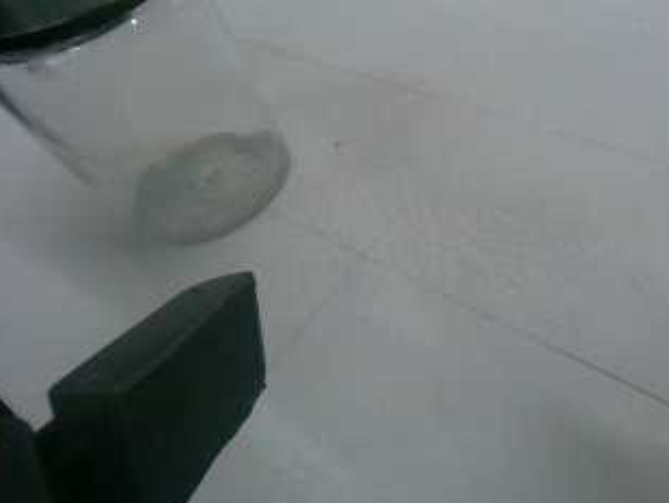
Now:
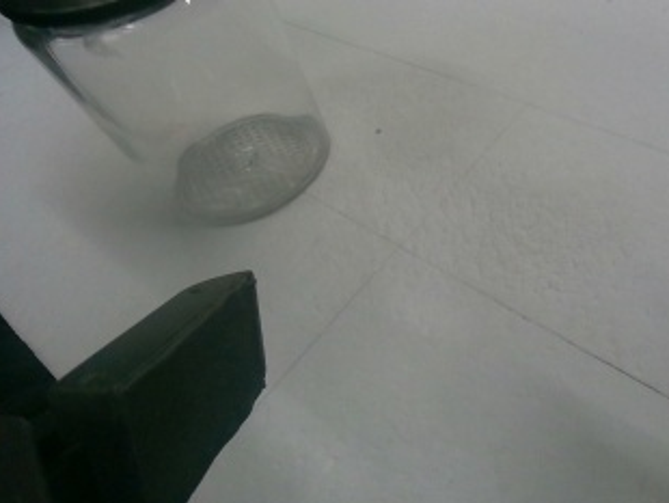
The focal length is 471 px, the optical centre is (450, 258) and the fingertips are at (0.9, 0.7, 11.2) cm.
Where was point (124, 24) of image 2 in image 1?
[68, 48]
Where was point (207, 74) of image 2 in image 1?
[158, 95]
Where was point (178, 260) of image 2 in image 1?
[138, 282]
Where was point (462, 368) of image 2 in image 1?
[429, 370]
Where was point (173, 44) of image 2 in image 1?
[121, 66]
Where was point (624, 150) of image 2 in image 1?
[577, 149]
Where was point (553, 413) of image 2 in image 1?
[525, 411]
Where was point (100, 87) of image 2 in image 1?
[48, 112]
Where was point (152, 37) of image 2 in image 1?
[99, 60]
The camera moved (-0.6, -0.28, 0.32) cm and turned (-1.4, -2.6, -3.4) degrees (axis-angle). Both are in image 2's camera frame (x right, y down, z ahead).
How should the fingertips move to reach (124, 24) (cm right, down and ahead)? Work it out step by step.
In image 1: (68, 48)
Lens distortion: small
Corrected for the turn = (68, 48) rotated by (1.4, 2.6, 3.4) degrees = (111, 20)
Parallax in x = 111 − 124 = -13 px
Pixels from centre = 111 − 450 = -339 px
Depth = (focal length × move right − pixels from centre × move ahead) / parallax = (471 × (-0.6) − (-339) × 0.32) / (-13) = (-282.6 − (-108.48)) / (-13) = -174.12 / (-13) = 13.4 cm
Right of the camera ≈ -9.4 cm
Down from the camera ≈ -6.7 cm
From the fingertips = (right, down, depth) − fingertips = (-9.4, -6.7, 13.4) − (0.9, 0.7, 11.2) = (-10.3, -7.4, 2.2) cm
If I closed now, would that point be between the fingertips? no
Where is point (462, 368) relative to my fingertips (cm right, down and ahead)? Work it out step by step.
In image 1: (429, 370)
Lens distortion: small
Corrected for the turn = (429, 370) rotated by (1.4, 2.6, 3.4) degrees = (444, 357)
Parallax in x = 444 − 462 = -18 px
Pixels from centre = 444 − 450 = -6 px
Depth = (focal length × move right − pixels from centre × move ahead) / parallax = (471 × (-0.6) − (-6) × 0.32) / (-18) = (-282.6 − (-1.92)) / (-18) = -280.68 / (-18) = 15.6 cm
Right of the camera = (x − centre x) × depth / focal length = (462 − 450) × 15.6 / 471 = 0.4 cm
Down from the camera = (y − centre y) × depth / focal length = (368 − 258) × 15.6 / 471 = 3.6 cm
From the fingertips = (right, down, depth) − fingertips = (0.4, 3.6, 15.6) − (0.9, 0.7, 11.2) = (-0.5, 2.9, 4.4) cm
If I closed now, would that point be between the fingertips? no
